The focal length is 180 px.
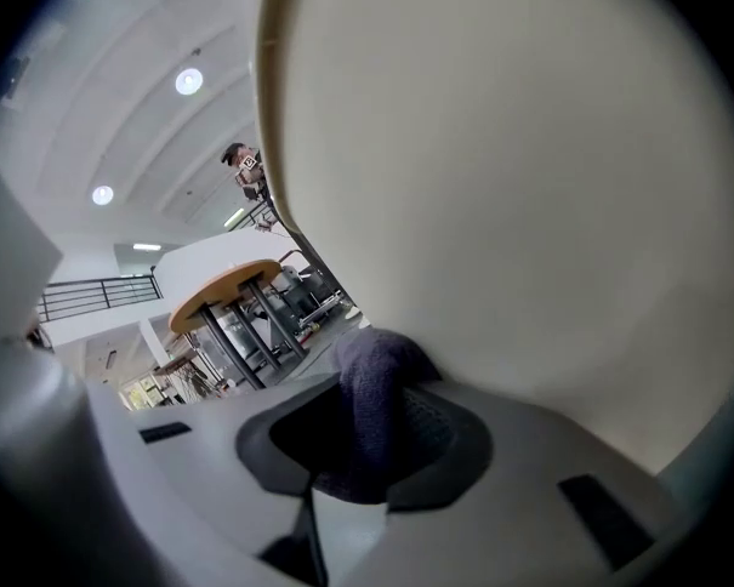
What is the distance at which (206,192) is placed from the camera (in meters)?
4.450

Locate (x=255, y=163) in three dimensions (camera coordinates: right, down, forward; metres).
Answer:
(-0.635, -0.735, 0.794)

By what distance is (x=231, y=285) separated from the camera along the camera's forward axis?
1055 millimetres

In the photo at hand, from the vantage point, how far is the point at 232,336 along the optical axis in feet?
6.275

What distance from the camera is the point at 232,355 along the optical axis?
1.065 m

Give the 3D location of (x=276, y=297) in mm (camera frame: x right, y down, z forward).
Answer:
(-982, 53, 1853)

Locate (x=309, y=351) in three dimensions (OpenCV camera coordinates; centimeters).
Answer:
(-45.1, 46.2, 139.0)

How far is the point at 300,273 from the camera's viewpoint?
2.584 meters

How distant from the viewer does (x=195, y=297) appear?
2.682 feet

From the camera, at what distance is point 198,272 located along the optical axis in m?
3.163

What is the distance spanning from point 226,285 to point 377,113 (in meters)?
1.313

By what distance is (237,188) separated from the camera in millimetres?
5287

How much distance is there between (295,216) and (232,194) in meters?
8.135

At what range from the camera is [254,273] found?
1166mm
